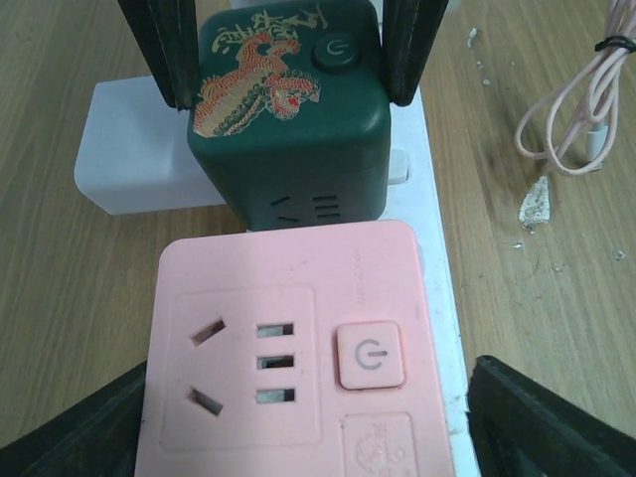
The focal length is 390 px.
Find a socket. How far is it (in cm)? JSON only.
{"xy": [292, 363], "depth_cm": 7.8}
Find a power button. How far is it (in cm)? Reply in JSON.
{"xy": [336, 52], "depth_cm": 10.6}
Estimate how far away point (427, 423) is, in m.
0.07
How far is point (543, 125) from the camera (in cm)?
19.9
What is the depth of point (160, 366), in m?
0.08
